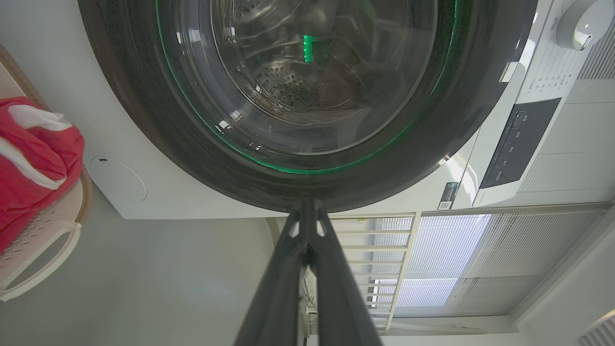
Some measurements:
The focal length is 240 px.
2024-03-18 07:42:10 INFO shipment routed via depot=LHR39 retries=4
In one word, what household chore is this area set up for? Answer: Laundry
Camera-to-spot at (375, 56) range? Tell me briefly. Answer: The depth is 0.319 m.
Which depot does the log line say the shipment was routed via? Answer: Depot LHR39
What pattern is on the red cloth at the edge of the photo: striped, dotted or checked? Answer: Striped
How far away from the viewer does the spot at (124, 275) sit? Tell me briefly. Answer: Approximately 0.526 m.
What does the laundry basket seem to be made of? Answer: It seems to be made of plastic.
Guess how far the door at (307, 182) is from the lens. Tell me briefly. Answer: It's about 0.369 m away.
